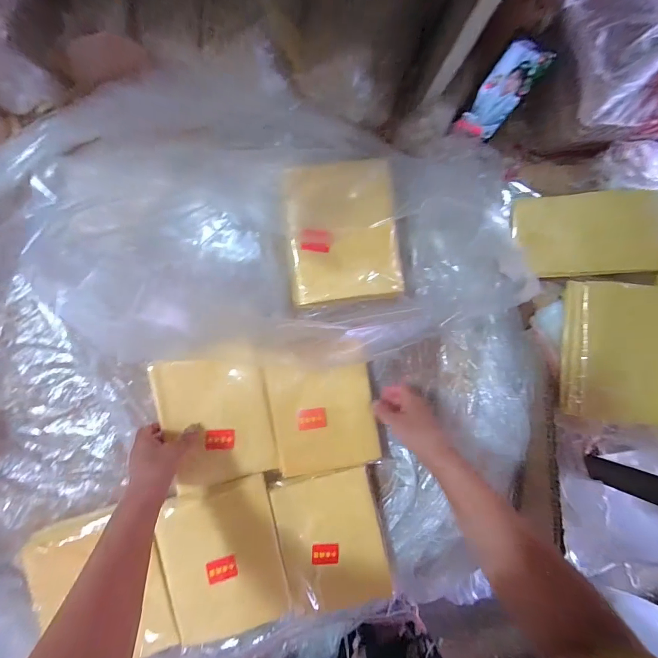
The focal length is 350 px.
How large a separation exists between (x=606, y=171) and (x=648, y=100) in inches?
3.85

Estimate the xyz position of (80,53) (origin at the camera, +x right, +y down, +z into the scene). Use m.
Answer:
(-0.333, -0.369, 0.464)

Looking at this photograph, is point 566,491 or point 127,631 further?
point 566,491

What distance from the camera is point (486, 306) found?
1.873 feet

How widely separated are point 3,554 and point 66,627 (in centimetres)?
32.5

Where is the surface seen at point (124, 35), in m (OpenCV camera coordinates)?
(-0.275, -0.394, 0.466)

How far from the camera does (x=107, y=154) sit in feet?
1.694

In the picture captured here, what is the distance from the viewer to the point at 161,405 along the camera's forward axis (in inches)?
19.63

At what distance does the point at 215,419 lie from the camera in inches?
20.44

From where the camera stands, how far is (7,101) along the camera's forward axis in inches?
18.66

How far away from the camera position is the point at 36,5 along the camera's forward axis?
451 mm

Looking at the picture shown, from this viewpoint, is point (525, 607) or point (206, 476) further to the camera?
point (206, 476)

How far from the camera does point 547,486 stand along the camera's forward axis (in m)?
0.505

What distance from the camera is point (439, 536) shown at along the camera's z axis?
1.792ft

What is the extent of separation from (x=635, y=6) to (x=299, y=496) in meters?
0.847

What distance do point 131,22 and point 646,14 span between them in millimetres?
697

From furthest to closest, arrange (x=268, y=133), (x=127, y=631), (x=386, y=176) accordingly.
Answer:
(x=268, y=133) > (x=386, y=176) > (x=127, y=631)

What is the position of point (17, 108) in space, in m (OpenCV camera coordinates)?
(-0.436, -0.308, 0.485)

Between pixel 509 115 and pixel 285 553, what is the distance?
752 mm

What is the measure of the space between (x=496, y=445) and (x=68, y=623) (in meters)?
0.549

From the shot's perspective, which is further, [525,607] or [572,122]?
[572,122]

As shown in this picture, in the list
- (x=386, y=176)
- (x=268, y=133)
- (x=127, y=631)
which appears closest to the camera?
(x=127, y=631)

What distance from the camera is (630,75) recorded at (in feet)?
1.542
